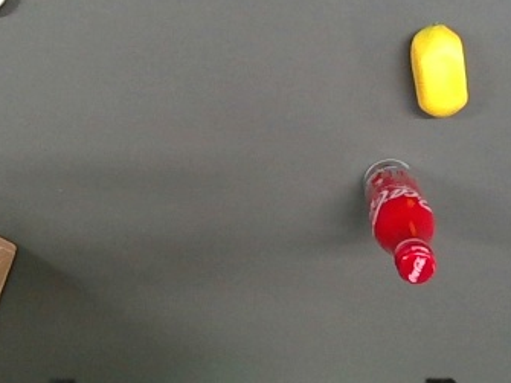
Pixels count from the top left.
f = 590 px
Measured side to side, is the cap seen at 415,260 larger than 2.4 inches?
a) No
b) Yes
a
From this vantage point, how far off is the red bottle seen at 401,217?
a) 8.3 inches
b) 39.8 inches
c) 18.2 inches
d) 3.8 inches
c
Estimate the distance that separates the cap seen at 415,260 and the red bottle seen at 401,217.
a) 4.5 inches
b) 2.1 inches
b
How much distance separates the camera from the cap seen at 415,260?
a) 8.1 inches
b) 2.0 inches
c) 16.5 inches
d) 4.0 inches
c
